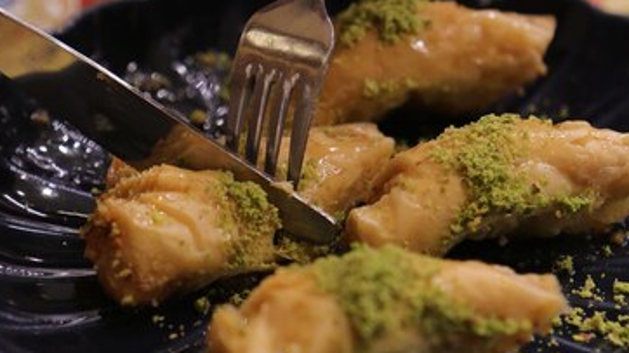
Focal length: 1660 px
Input: how wide would u say the fork tine near <277, 124> is
Answer in a sentence.
Output: I'd put it at 0.4 centimeters.
Input: How far apart, point to point, are the metal fork near <289, 51> and the fork tine near <277, 124>? Answer in a sentence.
Output: I'd say 2.1 centimeters.
